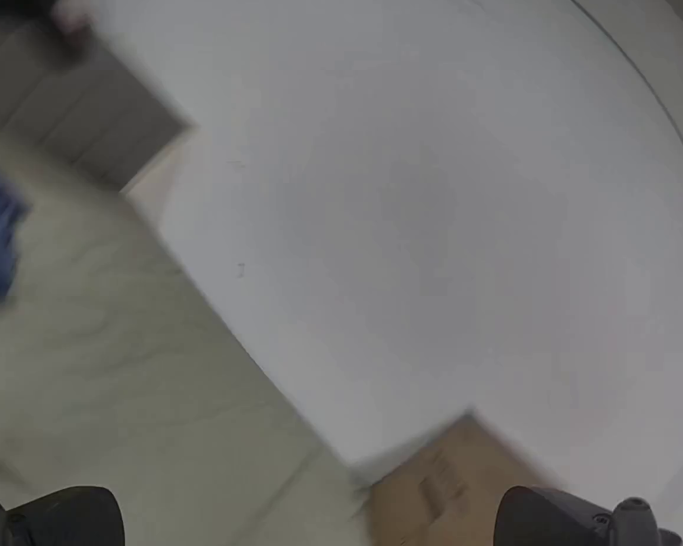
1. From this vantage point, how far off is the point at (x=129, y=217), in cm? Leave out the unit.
95.2
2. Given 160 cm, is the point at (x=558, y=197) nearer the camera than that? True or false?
true
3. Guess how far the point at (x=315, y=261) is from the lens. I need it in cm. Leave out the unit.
113.1
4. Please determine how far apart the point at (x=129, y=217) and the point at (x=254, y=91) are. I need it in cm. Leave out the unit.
67.0
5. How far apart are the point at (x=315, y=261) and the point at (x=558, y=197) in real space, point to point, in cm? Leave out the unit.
101.0
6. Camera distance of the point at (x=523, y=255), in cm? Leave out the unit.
115.4
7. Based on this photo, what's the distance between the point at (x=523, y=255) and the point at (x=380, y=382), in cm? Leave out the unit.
71.5
